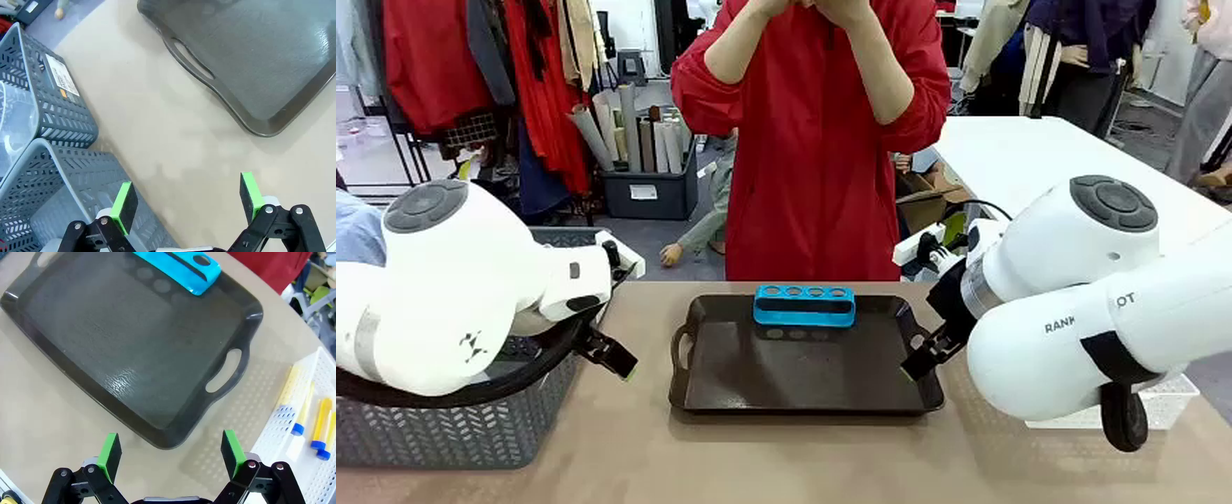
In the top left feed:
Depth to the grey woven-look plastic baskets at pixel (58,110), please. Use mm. Depth: 198 millimeters.
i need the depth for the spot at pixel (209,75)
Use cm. Its depth is about 24.5 centimeters.
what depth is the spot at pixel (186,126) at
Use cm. The depth is 25.1 centimeters.
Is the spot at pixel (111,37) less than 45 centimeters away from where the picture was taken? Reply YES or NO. YES
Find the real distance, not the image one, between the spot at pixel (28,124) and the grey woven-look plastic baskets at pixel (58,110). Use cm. I get 9.2 centimeters.
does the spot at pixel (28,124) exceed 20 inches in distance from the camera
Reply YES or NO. NO
